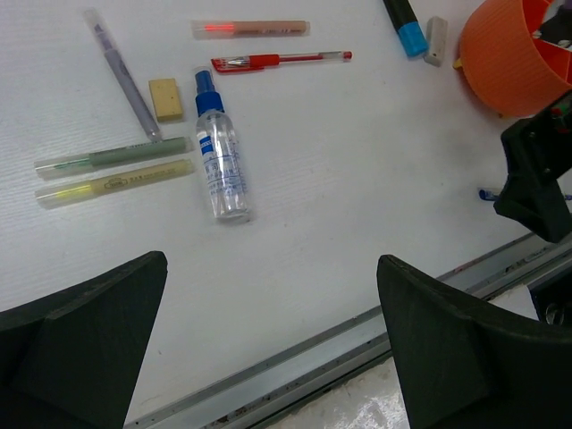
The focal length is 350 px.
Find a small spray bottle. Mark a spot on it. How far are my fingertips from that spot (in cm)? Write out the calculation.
Where the fingertips would meet: at (269, 259), depth ≈ 14.9 cm
Small spray bottle: at (215, 130), depth ≈ 28.7 cm
Ahead = object depth - fingertip depth = 28.7 - 14.9 = 13.8 cm
Right of the fingertips ≈ -4.9 cm
Down from the fingertips ≈ -9.1 cm
Distance = sqrt(ahead^2 + right^2 + down^2) = sqrt(13.8^2 + (-4.9)^2 + (-9.1)^2) = 17.2 cm
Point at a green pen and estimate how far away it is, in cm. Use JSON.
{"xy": [86, 163], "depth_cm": 27.2}
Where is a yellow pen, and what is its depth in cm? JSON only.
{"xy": [54, 197], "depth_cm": 26.1}
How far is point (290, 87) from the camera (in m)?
0.344
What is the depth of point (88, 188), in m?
0.270
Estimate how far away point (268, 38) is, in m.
0.342
